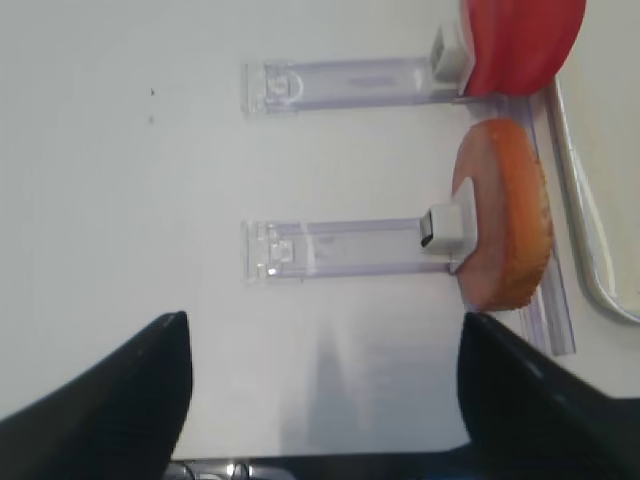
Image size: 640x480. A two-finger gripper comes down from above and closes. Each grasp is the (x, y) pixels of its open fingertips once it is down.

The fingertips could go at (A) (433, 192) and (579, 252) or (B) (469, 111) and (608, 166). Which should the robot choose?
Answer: A

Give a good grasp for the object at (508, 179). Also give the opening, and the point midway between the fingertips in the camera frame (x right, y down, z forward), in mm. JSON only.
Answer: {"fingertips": [[431, 200], [571, 197]], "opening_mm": 65, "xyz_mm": [85, -9, 234]}

